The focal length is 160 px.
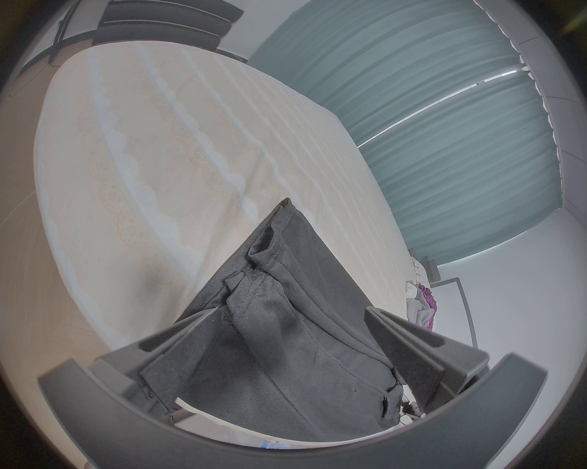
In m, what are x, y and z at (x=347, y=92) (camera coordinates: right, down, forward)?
(0.519, -1.360, 1.152)

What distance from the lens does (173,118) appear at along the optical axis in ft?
0.366

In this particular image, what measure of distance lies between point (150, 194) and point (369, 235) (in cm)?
45.7

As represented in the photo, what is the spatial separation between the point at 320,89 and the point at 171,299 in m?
1.928

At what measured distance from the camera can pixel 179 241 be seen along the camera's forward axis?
3.74 inches

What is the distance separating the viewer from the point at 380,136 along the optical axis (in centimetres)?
122.6

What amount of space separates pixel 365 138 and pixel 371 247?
141.6 centimetres

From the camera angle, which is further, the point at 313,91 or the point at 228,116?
the point at 313,91

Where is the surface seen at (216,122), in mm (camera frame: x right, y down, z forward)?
(-91, -134, 154)

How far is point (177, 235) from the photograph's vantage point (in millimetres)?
95

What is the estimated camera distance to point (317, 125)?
488 millimetres

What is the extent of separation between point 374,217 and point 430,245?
1672 millimetres

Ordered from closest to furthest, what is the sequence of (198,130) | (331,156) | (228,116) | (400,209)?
1. (198,130)
2. (228,116)
3. (331,156)
4. (400,209)

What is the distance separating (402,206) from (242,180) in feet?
5.959

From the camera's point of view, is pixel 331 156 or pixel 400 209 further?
pixel 400 209

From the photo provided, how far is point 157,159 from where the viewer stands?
0.095 m

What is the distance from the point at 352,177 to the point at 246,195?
481mm

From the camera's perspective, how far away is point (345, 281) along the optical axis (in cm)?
21.9

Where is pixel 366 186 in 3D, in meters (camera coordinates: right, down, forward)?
(0.345, -0.229, 0.687)

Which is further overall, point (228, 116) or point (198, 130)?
point (228, 116)

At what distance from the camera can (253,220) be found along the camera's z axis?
150mm

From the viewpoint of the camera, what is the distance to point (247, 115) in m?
0.207

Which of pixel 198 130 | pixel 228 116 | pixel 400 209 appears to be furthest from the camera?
pixel 400 209
